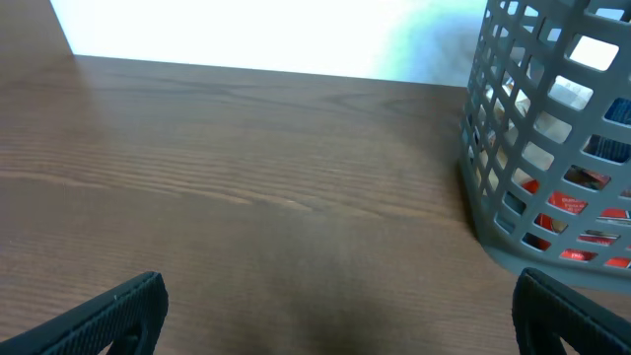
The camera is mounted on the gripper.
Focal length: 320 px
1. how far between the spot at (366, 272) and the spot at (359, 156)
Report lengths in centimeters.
About 17 cm
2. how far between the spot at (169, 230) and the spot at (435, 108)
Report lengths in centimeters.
About 43 cm
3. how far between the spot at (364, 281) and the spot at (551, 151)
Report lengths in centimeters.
About 16 cm
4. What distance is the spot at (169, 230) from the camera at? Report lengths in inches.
About 12 in
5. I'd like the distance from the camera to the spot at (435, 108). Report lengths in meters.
About 0.52 m
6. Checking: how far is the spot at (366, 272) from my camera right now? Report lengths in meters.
About 0.28 m
